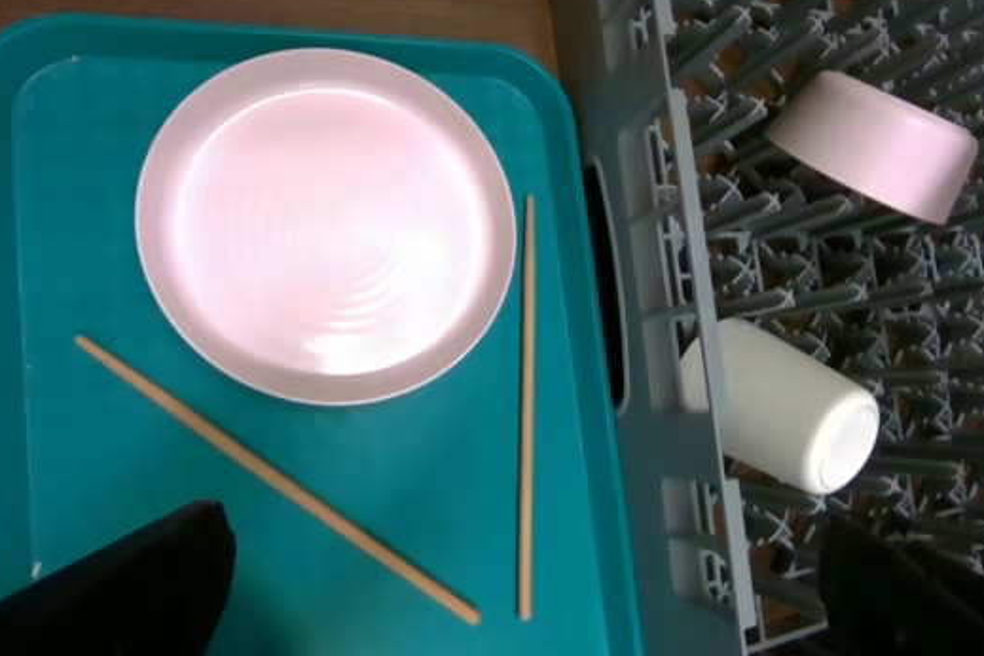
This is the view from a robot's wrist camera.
Tell me if the plate @ <327, 203> would slide into a 0.4 m opening without touching the sides.

yes

